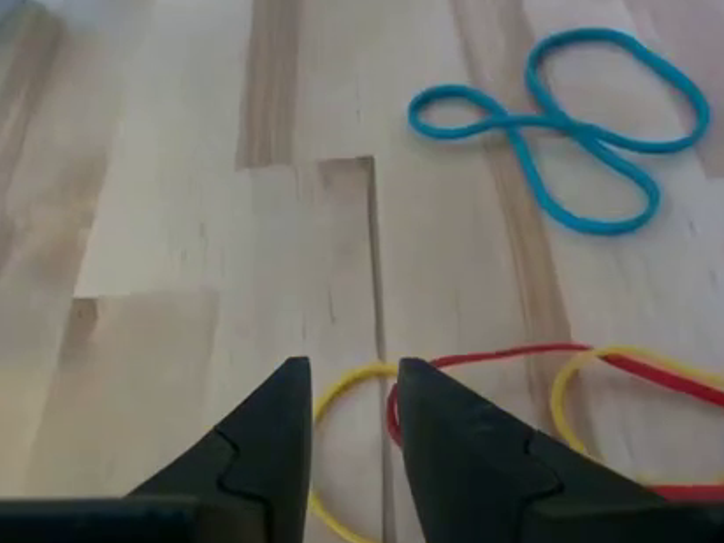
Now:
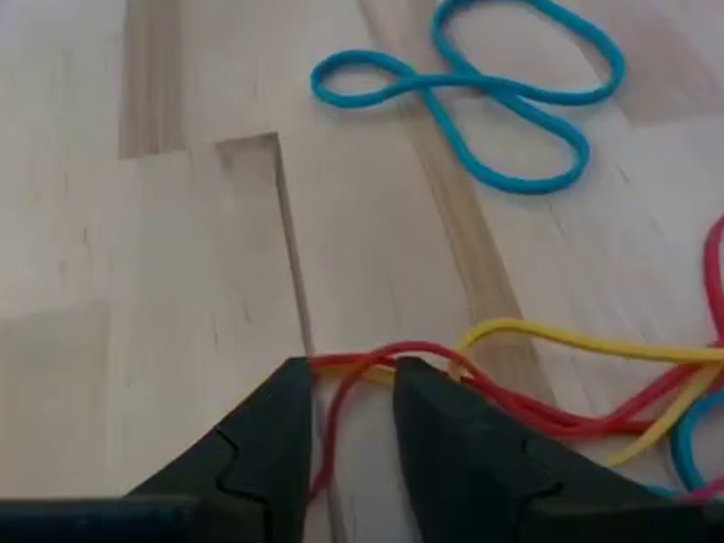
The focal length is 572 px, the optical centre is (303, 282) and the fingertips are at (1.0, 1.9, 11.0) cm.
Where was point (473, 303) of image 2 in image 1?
[529, 324]
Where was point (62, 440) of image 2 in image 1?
[174, 401]
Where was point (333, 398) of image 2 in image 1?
[387, 401]
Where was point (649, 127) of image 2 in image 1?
out of view
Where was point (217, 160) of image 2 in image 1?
[318, 177]
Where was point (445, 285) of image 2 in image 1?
[506, 307]
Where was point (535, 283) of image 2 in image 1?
[589, 316]
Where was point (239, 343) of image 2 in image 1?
[323, 340]
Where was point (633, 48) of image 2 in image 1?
[722, 100]
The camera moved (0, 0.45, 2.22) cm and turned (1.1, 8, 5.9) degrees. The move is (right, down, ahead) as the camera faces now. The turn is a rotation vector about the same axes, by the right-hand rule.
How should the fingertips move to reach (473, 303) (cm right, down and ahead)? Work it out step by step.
In image 1: (529, 324)
Lens distortion: small
Corrected for the turn = (529, 324) rotated by (-1.1, -8, -5.9) degrees = (445, 314)
Parallax in x = 445 - 473 = -28 px
Pixels from centre = 445 - 303 = 142 px
Depth = (focal length · move right - pixels from centre · move ahead) / parallax = (572 · 0 - 142 · 2.22) / (-28) = (0 - 315.24) / (-28) = -315.24 / (-28) = 11.3 cm
Right of the camera = (x - centre x) · depth / focal length = (473 - 303) · 11.3 / 572 = 3.4 cm
Down from the camera = (y - centre y) · depth / focal length = (303 - 282) · 11.3 / 572 = 0.4 cm
Offset = (right, down, depth) - fingertips = (3.4, 0.4, 11.3) - (1.0, 1.9, 11.0) = (2.4, -1.5, 0.3) cm
Is that point where the fingertips would close? maybe
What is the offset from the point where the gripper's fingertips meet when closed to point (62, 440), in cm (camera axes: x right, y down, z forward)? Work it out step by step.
In image 1: (174, 401)
Lens distortion: small
Corrected for the turn = (174, 401) rotated by (-1.1, -8, -5.9) degrees = (100, 435)
Parallax in x = 100 - 62 = 38 px
Pixels from centre = 100 - 303 = -203 px
Depth = (focal length · move right - pixels from centre · move ahead) / parallax = (572 · 0 - (-203) · 2.22) / 38 = (0 - (-450.66)) / 38 = 450.66 / 38 = 11.9 cm
Right of the camera = (x - centre x) · depth / focal length = (62 - 303) · 11.9 / 572 = -5.0 cm
Down from the camera = (y - centre y) · depth / focal length = (440 - 282) · 11.9 / 572 = 3.3 cm
Offset = (right, down, depth) - fingertips = (-5.0, 3.3, 11.9) - (1.0, 1.9, 11.0) = (-6.0, 1.4, 0.9) cm
Is that point where the fingertips would close? no
